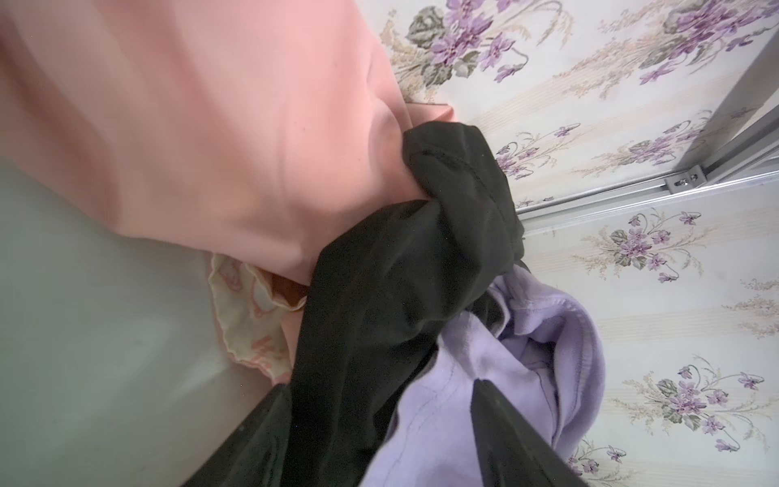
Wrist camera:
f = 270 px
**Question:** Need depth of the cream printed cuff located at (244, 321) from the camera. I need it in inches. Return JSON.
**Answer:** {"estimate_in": 4.6}

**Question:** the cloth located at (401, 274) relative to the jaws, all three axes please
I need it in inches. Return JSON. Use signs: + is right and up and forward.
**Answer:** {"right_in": 0.3, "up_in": 0.9, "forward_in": 1.4}

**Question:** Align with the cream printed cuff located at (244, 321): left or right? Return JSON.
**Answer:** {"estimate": "left"}

